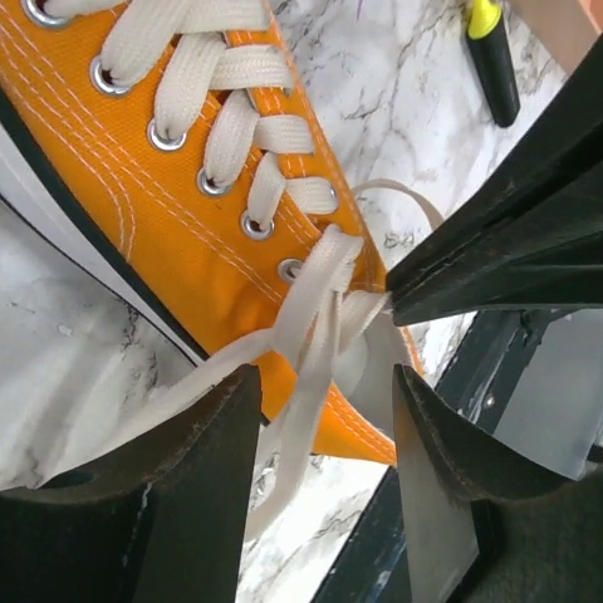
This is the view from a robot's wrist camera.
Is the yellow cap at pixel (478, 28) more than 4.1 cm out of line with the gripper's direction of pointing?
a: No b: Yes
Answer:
b
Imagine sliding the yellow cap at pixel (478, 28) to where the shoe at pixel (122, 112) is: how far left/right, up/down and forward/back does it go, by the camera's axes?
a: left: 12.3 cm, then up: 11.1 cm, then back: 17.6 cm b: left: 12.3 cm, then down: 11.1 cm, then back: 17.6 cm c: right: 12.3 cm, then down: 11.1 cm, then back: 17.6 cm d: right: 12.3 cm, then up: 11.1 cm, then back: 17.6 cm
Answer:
b
